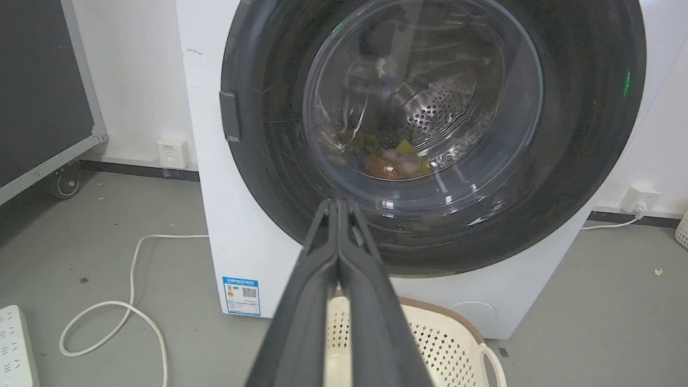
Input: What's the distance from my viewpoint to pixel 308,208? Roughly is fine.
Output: Roughly 446 mm
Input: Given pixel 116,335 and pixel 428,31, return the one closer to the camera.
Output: Pixel 428,31
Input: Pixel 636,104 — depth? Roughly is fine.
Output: Roughly 325 mm
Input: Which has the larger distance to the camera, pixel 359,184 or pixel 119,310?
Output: Pixel 119,310
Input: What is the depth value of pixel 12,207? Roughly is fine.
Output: Roughly 916 mm
